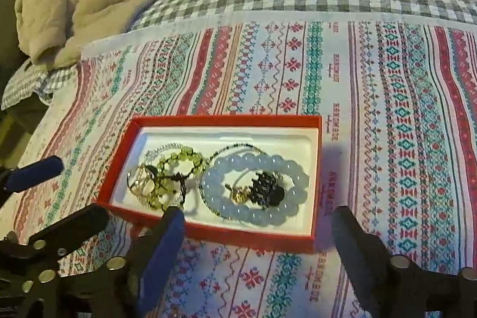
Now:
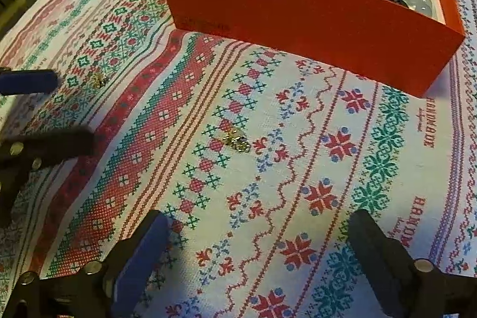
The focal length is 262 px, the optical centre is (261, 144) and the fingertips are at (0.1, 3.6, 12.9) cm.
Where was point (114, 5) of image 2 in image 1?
[86, 199]
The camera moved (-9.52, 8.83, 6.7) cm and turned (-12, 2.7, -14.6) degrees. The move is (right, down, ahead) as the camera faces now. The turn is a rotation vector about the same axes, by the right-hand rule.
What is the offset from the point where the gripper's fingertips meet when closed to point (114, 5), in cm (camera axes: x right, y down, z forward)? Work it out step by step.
Same point in image 1: (86, 199)
Lens distortion: too large to triangulate
Depth ~ 20.0 cm
Right of the camera ~ -14.5 cm
Down from the camera ~ -13.7 cm
Offset = (right, down, depth) - fingertips = (-14.5, -13.7, 20.0) - (0.1, 3.6, 12.9) = (-14.6, -17.3, 7.1) cm
Would the fingertips close on that exact spot? no
